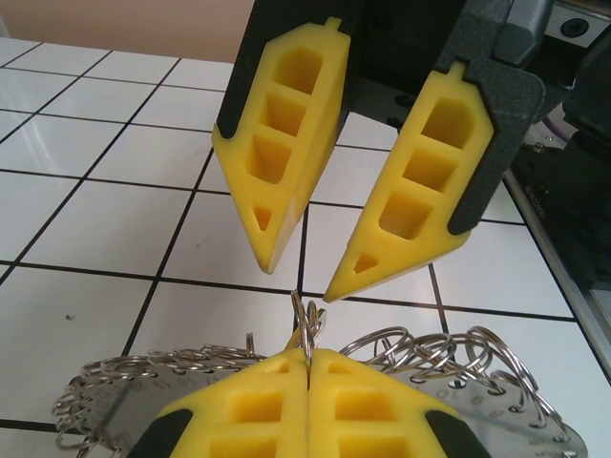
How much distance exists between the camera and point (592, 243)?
317 mm

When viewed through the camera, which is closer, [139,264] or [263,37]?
[263,37]

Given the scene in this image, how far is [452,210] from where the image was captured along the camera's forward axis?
0.090 metres

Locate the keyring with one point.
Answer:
(305, 319)

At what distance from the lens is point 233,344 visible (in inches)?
9.21

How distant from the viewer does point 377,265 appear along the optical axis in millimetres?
93

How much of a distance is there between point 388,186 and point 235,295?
19.1 cm

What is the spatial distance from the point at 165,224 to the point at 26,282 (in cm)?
10.0

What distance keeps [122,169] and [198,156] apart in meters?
0.070

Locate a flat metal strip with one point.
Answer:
(497,419)

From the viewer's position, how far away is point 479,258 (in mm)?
305

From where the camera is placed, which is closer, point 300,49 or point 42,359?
point 300,49

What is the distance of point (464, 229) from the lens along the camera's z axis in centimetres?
8.9

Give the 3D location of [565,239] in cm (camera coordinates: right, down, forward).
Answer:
(22.4, 0.7, 32.0)

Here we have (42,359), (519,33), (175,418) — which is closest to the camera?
(175,418)

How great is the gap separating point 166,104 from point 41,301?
280mm

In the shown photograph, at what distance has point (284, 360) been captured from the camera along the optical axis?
0.276 ft

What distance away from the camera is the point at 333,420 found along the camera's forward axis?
6.2 cm

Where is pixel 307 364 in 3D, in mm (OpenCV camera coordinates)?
(1, 29, 82)
